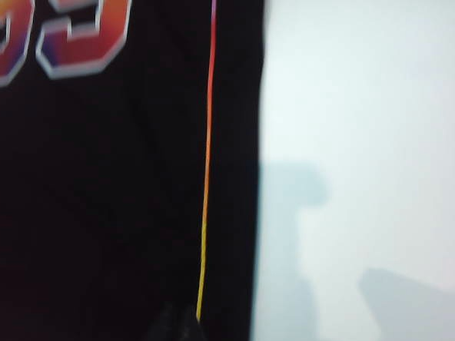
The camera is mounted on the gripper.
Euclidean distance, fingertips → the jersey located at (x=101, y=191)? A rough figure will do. 0.17 m
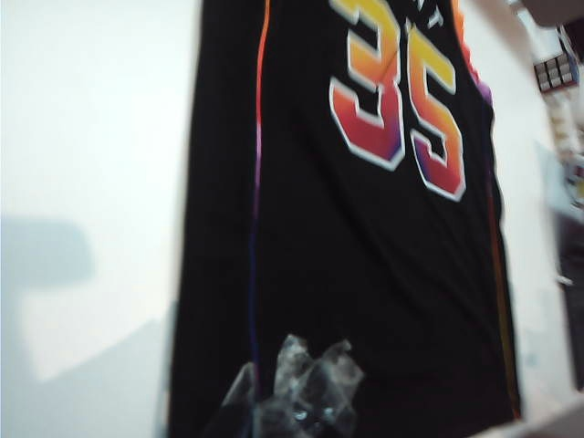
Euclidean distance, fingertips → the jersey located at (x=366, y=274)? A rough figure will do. 0.21 m
